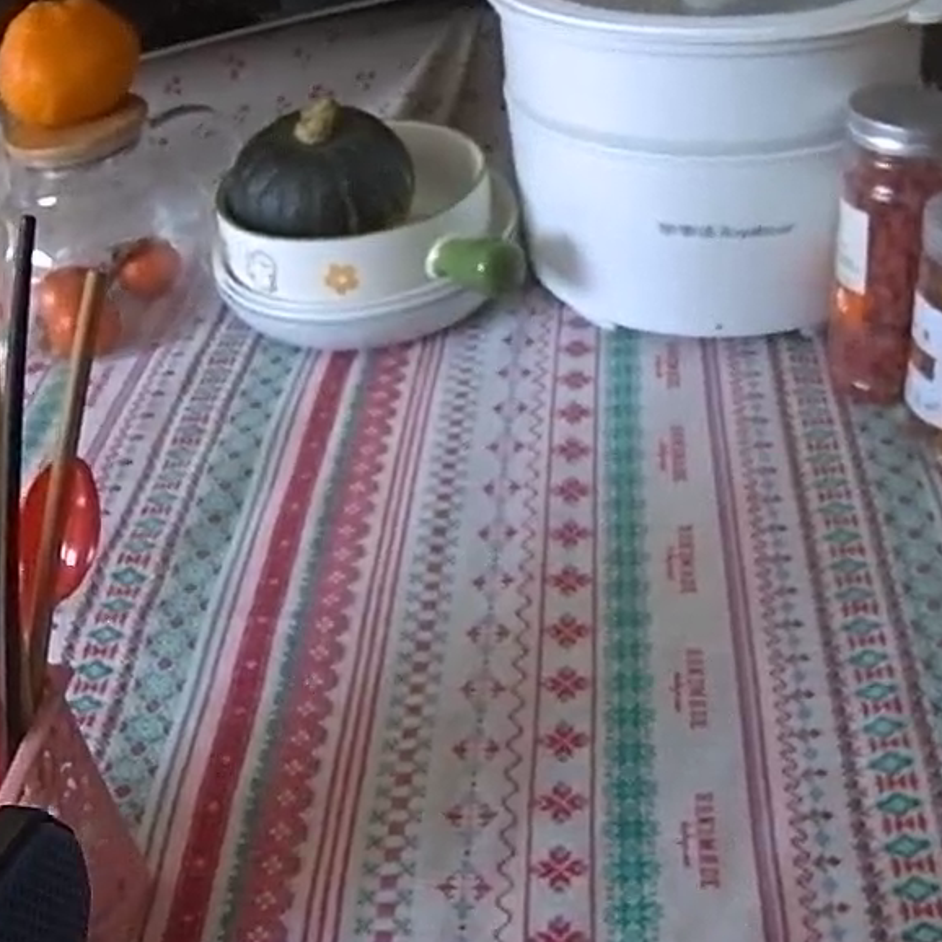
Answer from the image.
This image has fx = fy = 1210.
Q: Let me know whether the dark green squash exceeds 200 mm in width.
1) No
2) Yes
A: 1)
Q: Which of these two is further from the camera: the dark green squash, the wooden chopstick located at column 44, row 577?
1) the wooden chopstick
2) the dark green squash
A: 2)
